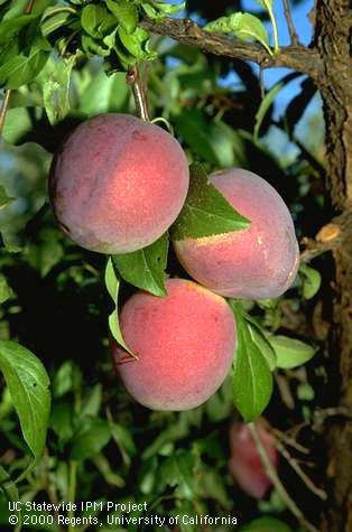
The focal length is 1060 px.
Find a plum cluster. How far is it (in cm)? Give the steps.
Position in the image: (137, 212)
Edge pixels: (105, 115), (227, 373)
Span in pixels = sqrt((227 - 105)^2 + (373 - 115)^2) = 285 px
Physical span: about 12.3 cm
Distance from the camera = focal length * physical span / span in pixels = 1060 * 12.3 / 285 = 45.7 cm
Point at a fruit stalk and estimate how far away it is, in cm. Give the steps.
Position in the image: (138, 92)
Edge pixels: (130, 66), (146, 121)
Span in pixels = sqrt((146 - 130)^2 + (121 - 66)^2) = 57 px
Physical span: about 2.5 cm
Distance from the camera = focal length * physical span / span in pixels = 1060 * 2.5 / 57 = 46.5 cm
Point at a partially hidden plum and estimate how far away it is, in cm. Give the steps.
Position in the image: (118, 183)
Edge pixels: (68, 234), (167, 133)
Span in pixels = sqrt((167 - 68)^2 + (234 - 133)^2) = 141 px
Physical span: about 5.7 cm
Distance from the camera = focal length * physical span / span in pixels = 1060 * 5.7 / 141 = 42.9 cm
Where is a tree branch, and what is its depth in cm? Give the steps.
Position in the image: (238, 46)
Edge pixels: (141, 24), (323, 71)
Span in pixels = sqrt((323 - 141)^2 + (71 - 24)^2) = 188 px
Physical span: about 8.3 cm
Distance from the camera = focal length * physical span / span in pixels = 1060 * 8.3 / 188 = 46.8 cm
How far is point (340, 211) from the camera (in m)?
0.53
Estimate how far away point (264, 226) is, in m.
0.46
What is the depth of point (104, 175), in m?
0.42
